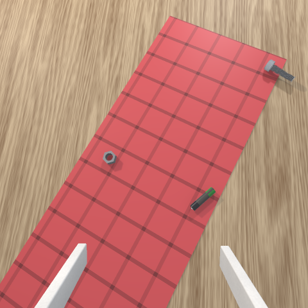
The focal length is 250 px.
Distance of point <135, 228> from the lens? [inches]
15.1
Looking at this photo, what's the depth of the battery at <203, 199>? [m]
0.377
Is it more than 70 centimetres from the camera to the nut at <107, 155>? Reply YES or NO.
NO
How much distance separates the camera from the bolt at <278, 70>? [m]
0.423
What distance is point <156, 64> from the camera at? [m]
0.462
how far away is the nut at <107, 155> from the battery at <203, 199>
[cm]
17.1
